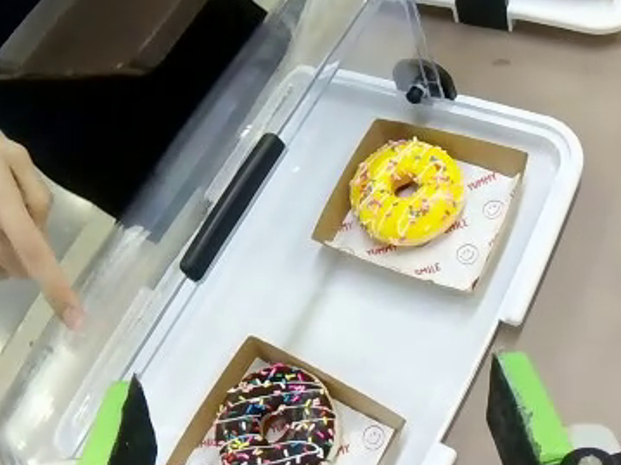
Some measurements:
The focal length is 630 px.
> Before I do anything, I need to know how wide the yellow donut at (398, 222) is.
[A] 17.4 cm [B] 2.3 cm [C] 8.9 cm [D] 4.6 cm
C
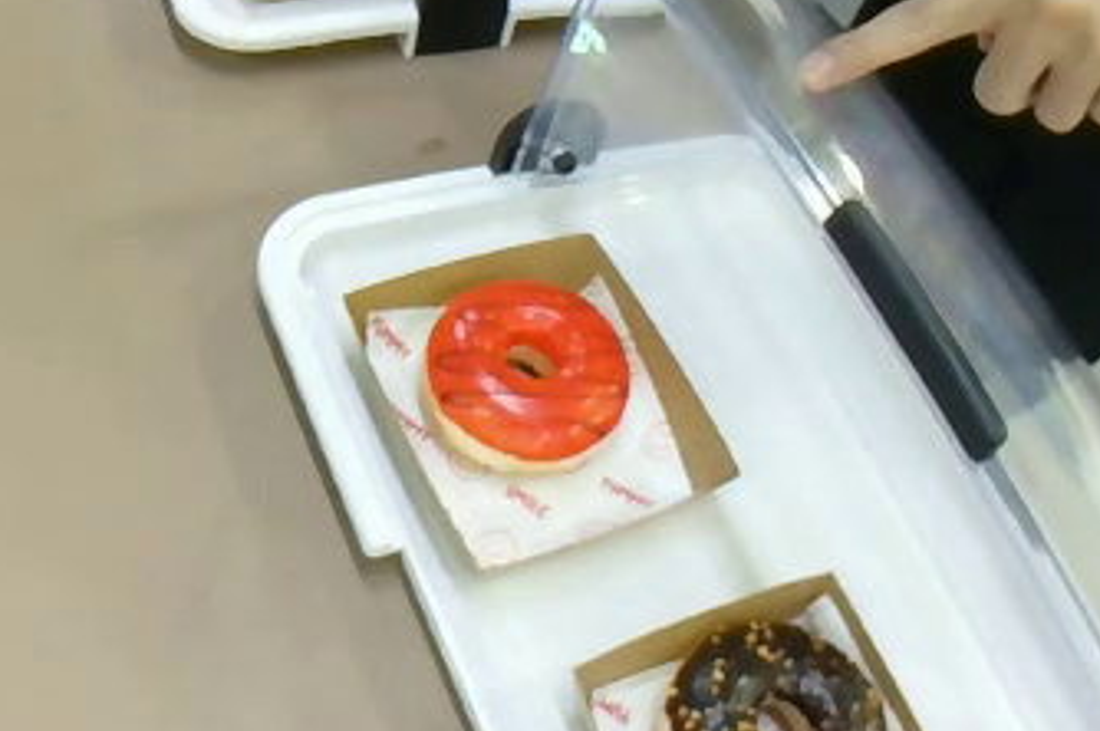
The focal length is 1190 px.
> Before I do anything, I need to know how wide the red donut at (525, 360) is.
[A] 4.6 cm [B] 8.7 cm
B
